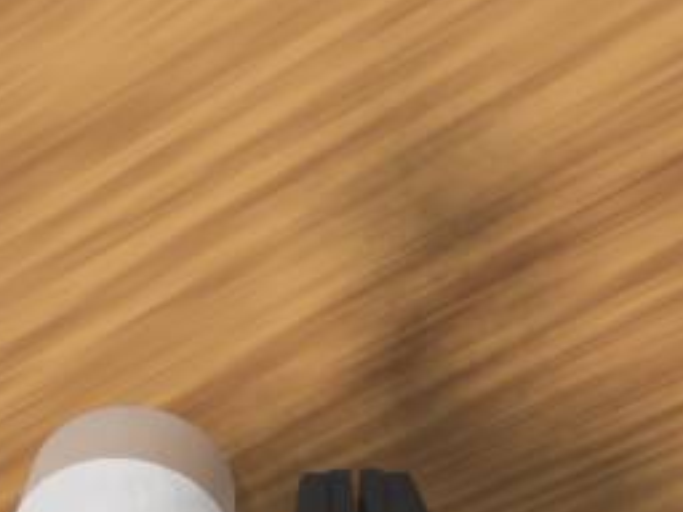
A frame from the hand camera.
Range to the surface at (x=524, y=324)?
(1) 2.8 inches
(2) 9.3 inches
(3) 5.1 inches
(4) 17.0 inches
(2)
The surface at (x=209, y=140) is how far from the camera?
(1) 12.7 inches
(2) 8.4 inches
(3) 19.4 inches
(2)
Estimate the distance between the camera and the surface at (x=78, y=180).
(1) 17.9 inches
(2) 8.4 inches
(2)
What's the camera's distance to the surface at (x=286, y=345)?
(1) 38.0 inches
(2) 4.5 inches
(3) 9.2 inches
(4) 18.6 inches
(3)
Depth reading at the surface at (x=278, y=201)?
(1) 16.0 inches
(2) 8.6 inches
(2)
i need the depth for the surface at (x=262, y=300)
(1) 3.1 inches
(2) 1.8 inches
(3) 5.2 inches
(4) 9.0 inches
(4)
